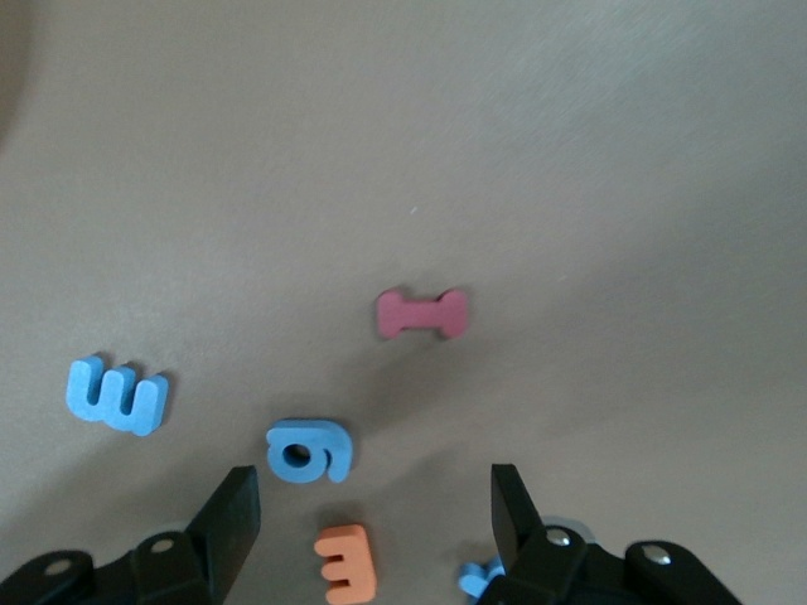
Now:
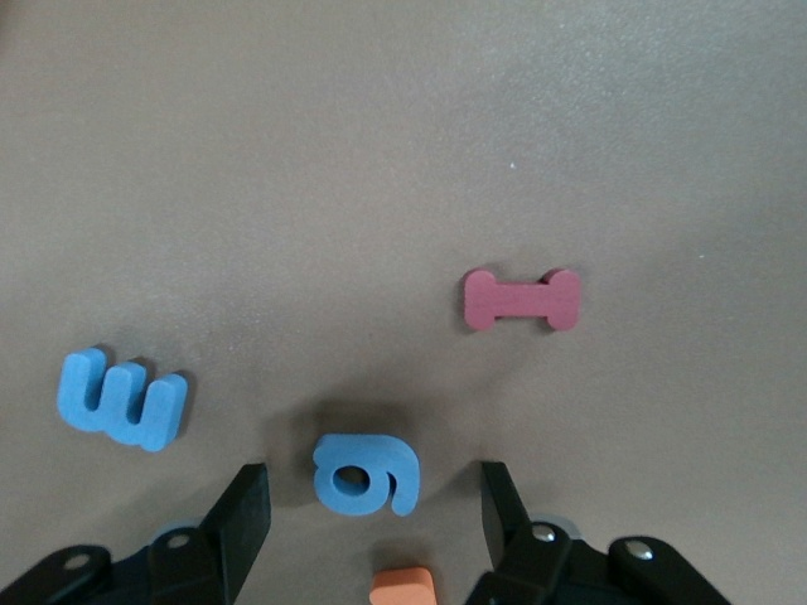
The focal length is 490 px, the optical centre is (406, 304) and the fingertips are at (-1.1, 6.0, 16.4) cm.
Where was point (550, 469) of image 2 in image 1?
[453, 441]
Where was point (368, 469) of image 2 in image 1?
[309, 447]
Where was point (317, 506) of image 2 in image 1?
[269, 475]
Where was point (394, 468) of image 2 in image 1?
[329, 445]
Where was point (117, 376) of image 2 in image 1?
[112, 377]
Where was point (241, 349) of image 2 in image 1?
[209, 355]
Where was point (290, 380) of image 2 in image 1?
[249, 377]
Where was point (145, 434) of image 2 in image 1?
[135, 422]
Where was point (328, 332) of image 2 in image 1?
[276, 340]
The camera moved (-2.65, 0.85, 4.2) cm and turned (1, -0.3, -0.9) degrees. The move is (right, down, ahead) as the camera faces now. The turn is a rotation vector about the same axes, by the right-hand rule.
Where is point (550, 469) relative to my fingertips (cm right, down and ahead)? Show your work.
Match in image 1: (453, 441)
Lens distortion: small
Corrected for the turn = (453, 441) rotated by (-1, 0.3, 0.9) degrees = (454, 451)
Parallax in x = 454 - 550 = -96 px
Pixels from centre = 454 - 406 = 48 px
Depth = (focal length · move right - pixels from centre · move ahead) / parallax = (490 · (-2.65) - 48 · 4.2) / (-96) = (-1298.5 - 201.6) / (-96) = -1500.1 / (-96) = 15.6 cm
Right of the camera = (x - centre x) · depth / focal length = (550 - 406) · 15.6 / 490 = 4.6 cm
Down from the camera = (y - centre y) · depth / focal length = (469 - 304) · 15.6 / 490 = 5.3 cm
Offset = (right, down, depth) - fingertips = (4.6, 5.3, 15.6) - (-1.1, 6.0, 16.4) = (5.7, -0.7, -0.8) cm
Between the fingers? no
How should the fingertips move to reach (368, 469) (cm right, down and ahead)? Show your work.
Match in image 1: (309, 447)
Lens distortion: small
Corrected for the turn = (309, 447) rotated by (-1, 0.3, 0.9) degrees = (309, 455)
Parallax in x = 309 - 368 = -59 px
Pixels from centre = 309 - 406 = -97 px
Depth = (focal length · move right - pixels from centre · move ahead) / parallax = (490 · (-2.65) - (-97) · 4.2) / (-59) = (-1298.5 - (-407.4)) / (-59) = -891.1 / (-59) = 15.1 cm
Right of the camera = (x - centre x) · depth / focal length = (368 - 406) · 15.1 / 490 = -1.2 cm
Down from the camera = (y - centre y) · depth / focal length = (469 - 304) · 15.1 / 490 = 5.1 cm
Offset = (right, down, depth) - fingertips = (-1.2, 5.1, 15.1) - (-1.1, 6.0, 16.4) = (-0.1, -0.9, -1.3) cm
Between the fingers? yes
